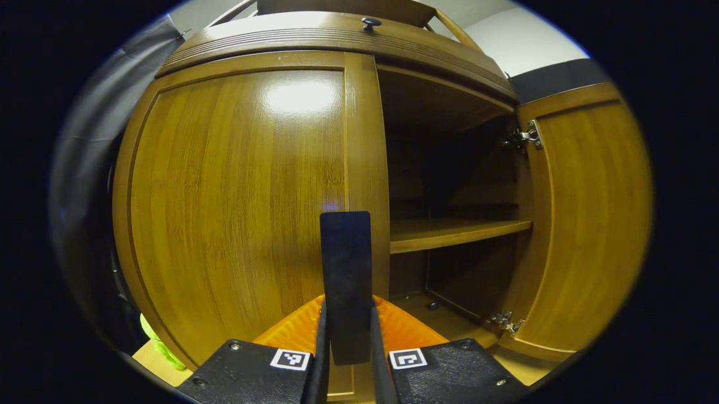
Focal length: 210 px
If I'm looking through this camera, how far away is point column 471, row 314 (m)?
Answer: 0.307
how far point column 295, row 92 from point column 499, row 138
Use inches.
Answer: 12.0
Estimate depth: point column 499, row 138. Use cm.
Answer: 25.9
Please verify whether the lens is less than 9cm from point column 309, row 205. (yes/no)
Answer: No
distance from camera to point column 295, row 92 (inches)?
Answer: 5.4
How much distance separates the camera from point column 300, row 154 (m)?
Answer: 0.137
